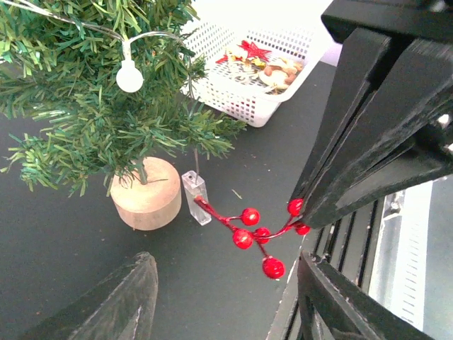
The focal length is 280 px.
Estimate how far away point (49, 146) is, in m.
0.201
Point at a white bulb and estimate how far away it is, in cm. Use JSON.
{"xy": [129, 78], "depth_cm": 16.6}
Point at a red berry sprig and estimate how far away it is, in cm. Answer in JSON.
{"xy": [244, 239], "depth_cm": 11.1}
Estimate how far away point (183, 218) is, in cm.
40.8
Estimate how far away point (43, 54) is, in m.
0.153
